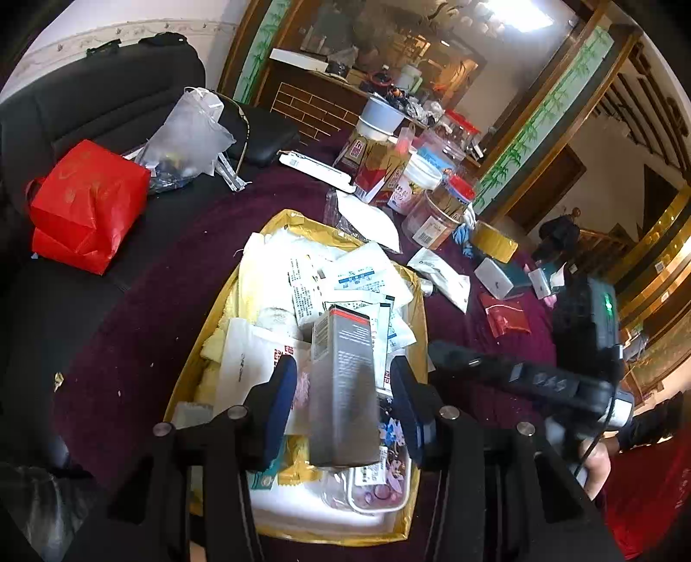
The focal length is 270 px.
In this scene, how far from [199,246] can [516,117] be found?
1.444 m

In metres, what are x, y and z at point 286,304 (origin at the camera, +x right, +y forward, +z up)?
(-0.043, 0.205, -0.010)

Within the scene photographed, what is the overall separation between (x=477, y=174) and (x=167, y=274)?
1.335 metres

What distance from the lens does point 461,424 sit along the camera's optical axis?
0.071 meters

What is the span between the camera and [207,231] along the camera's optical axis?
0.256 meters

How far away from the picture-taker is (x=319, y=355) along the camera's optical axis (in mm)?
156

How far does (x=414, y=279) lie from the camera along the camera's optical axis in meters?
0.310

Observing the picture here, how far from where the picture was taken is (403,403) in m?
0.096

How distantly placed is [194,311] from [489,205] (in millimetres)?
1558

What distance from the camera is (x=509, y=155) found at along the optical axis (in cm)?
107.6

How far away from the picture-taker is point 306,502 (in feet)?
0.483

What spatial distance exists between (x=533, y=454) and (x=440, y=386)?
0.245 metres

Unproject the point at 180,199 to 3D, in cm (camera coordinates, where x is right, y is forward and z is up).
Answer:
(-47.9, 64.4, 27.3)

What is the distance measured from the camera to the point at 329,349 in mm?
151

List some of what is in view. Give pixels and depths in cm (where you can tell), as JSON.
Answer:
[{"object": "gold tray", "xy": [417, 311], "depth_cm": 28.4}, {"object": "clear plastic bag", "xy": [190, 134]}, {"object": "red bag", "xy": [87, 208]}]

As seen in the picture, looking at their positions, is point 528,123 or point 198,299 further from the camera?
point 528,123

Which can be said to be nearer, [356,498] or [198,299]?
[356,498]

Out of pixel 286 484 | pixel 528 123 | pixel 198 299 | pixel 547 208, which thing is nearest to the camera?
pixel 286 484
